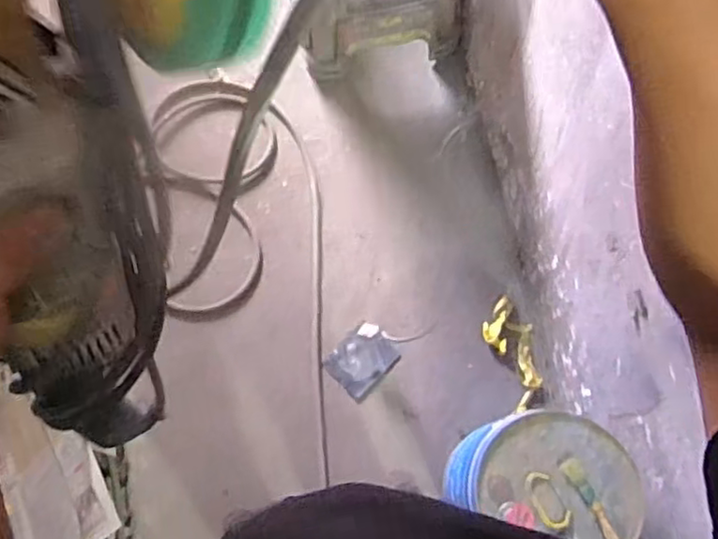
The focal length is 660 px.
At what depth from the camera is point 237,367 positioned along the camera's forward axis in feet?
4.803

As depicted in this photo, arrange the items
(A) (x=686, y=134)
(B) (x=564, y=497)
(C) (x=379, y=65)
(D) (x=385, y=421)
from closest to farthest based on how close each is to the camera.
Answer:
1. (A) (x=686, y=134)
2. (B) (x=564, y=497)
3. (D) (x=385, y=421)
4. (C) (x=379, y=65)

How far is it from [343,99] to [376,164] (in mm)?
202

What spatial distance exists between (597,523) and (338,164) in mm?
975

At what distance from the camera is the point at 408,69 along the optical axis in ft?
5.679

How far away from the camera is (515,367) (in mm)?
1501

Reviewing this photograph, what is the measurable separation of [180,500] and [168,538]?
9.8 cm

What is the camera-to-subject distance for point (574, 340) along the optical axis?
1.367 metres

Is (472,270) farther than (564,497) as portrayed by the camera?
Yes

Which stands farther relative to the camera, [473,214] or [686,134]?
[473,214]

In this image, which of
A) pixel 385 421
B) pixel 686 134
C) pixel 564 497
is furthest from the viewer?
pixel 385 421

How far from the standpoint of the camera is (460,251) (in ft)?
4.975

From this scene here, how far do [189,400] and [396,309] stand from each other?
50.2cm

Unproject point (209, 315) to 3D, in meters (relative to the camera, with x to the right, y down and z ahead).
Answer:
(-0.335, 0.104, 1.467)

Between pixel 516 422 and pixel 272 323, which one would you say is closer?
pixel 516 422

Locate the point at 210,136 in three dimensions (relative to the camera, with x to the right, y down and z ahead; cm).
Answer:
(-35.7, -31.9, 157.7)

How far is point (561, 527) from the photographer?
41.86 inches

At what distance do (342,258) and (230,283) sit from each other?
265 mm

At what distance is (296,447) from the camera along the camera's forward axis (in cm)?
143.3

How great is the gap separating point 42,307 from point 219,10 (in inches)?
6.98

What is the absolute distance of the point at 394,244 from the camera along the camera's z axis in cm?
153.5

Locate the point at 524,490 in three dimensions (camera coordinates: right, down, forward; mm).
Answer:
(267, 359, 1085)

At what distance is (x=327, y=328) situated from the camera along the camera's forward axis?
4.967 ft
